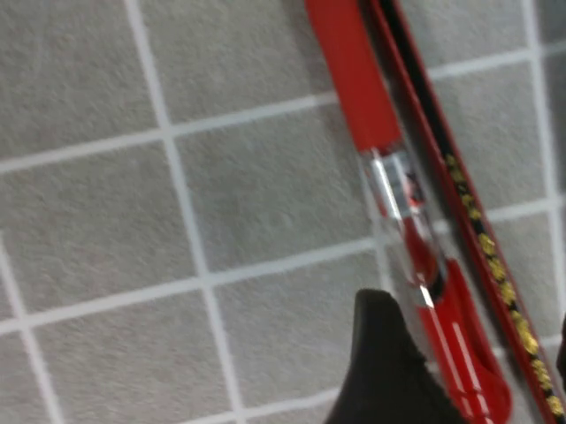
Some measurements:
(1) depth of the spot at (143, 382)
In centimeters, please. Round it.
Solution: 14
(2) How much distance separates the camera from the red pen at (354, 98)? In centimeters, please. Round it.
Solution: 13
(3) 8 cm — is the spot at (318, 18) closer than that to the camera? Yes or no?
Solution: No
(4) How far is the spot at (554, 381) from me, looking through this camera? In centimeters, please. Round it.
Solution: 15
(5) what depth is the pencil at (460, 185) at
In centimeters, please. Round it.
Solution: 13
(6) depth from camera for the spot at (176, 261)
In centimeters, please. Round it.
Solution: 14
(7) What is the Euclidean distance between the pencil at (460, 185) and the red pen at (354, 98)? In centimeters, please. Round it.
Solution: 4
